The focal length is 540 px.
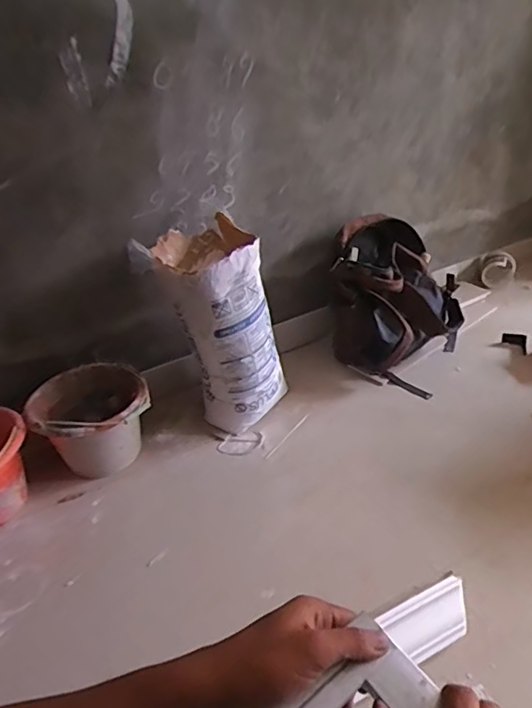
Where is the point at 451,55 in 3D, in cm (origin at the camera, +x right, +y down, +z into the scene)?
(58.4, -94.3, 169.5)

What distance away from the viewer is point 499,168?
199.8 cm

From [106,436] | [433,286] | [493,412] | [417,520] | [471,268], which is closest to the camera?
[417,520]

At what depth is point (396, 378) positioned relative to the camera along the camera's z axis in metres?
1.608

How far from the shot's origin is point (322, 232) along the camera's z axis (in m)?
1.729

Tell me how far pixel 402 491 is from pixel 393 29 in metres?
1.303

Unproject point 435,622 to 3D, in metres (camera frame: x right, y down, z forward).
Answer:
(0.292, 0.461, 0.922)

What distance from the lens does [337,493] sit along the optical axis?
123.1cm

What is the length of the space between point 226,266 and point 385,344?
60.6 centimetres

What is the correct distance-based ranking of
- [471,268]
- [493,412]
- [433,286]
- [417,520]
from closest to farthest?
1. [417,520]
2. [493,412]
3. [433,286]
4. [471,268]

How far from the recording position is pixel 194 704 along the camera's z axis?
35.0cm

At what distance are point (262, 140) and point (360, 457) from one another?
910 millimetres

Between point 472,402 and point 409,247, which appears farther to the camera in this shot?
point 409,247

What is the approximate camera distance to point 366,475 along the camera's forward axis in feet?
4.157

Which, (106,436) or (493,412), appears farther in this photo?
(493,412)

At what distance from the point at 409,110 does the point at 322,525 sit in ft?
4.264

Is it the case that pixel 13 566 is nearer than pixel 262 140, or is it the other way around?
pixel 13 566

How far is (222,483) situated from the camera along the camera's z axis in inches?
50.83

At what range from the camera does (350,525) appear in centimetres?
117.0

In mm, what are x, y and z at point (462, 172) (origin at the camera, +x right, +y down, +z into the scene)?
(699, -647, 1915)

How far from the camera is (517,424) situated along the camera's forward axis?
1.391 metres

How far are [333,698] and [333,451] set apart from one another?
0.989 m

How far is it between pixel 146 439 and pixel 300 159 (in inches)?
36.68
